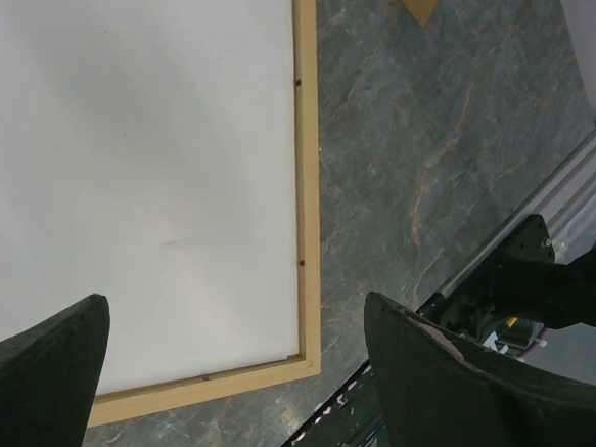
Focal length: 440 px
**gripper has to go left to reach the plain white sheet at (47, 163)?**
yes

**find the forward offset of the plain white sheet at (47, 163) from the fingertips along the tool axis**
141 mm

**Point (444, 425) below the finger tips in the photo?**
yes

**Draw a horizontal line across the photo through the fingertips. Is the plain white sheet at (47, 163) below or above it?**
above

